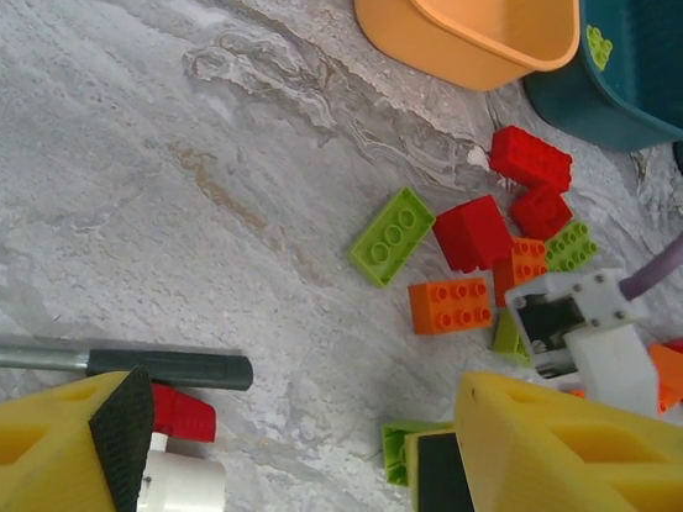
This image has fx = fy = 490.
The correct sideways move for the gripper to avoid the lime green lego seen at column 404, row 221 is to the left.
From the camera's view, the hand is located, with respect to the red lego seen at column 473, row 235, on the left.
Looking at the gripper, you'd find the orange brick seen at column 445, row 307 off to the right in this shot.
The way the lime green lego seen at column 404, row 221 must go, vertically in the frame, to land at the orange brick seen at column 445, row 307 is down.
